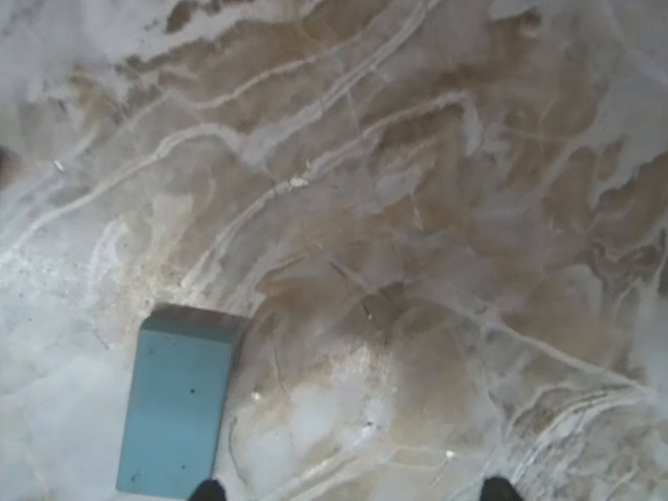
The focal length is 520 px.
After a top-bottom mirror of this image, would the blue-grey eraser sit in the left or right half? Left
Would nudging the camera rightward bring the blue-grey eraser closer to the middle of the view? No
